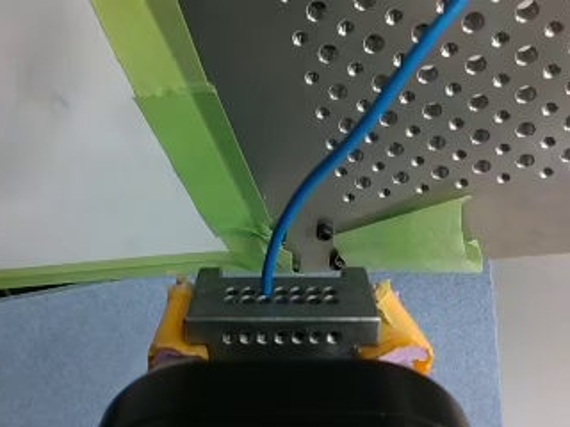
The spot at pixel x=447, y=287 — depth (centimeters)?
41 cm
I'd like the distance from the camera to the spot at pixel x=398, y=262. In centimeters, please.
33 cm
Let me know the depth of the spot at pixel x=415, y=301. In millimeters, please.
419 mm
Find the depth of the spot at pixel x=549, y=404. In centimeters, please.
56 cm
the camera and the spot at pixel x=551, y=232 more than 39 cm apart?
no
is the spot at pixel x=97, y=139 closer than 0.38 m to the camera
yes
